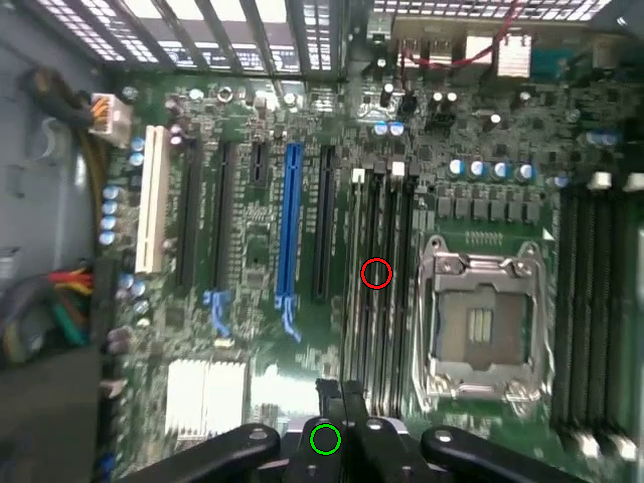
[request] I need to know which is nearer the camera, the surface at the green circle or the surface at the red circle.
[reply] It's the surface at the green circle.
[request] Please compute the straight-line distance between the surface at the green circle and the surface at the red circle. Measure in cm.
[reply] Close to 15.0 centimeters.
